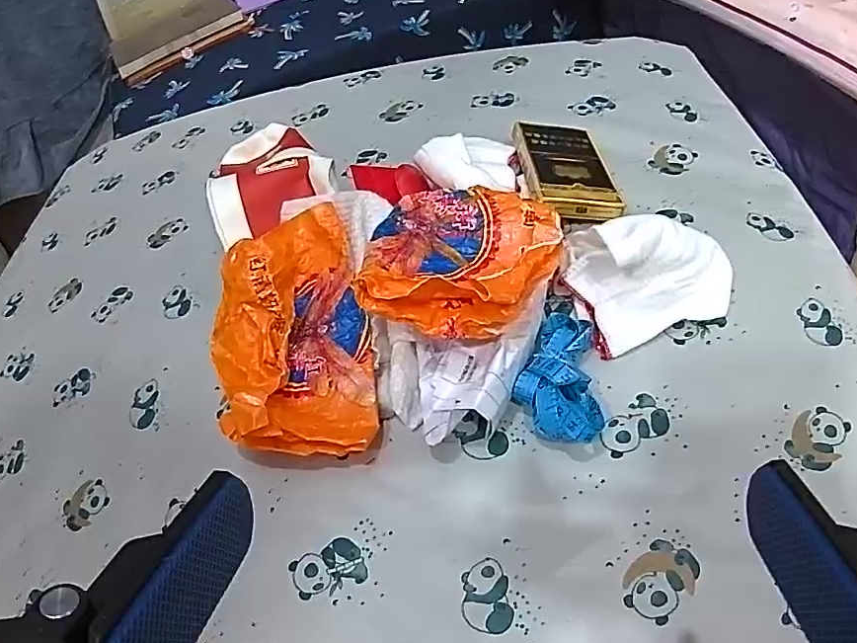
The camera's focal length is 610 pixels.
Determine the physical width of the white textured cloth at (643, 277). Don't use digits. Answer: Eighty-one millimetres
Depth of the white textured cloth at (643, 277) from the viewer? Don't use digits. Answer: Two hundred ninety-eight millimetres
